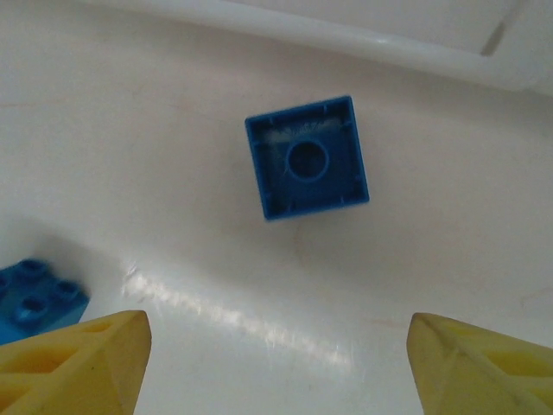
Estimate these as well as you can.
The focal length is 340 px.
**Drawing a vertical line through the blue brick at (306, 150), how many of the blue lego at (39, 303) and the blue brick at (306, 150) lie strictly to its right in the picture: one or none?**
none

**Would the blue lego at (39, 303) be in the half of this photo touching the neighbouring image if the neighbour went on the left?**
yes

